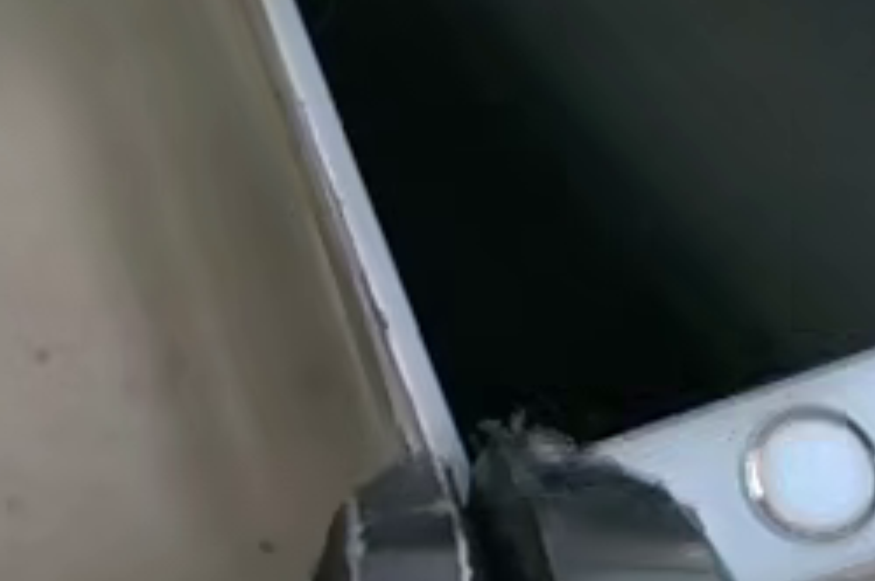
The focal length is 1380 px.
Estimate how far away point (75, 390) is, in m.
0.12
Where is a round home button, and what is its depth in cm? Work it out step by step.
Location: (817, 477)
Edge pixels: (759, 512), (867, 440)
Apparent span = √((867 − 759)² + (512 − 440)²) = 130 px
Real span ≈ 1.0 cm
Depth = focal length × real span / apparent span = 1380 × 1.0 / 130 = 10.6 cm
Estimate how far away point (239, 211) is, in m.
0.12
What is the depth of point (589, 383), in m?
0.11
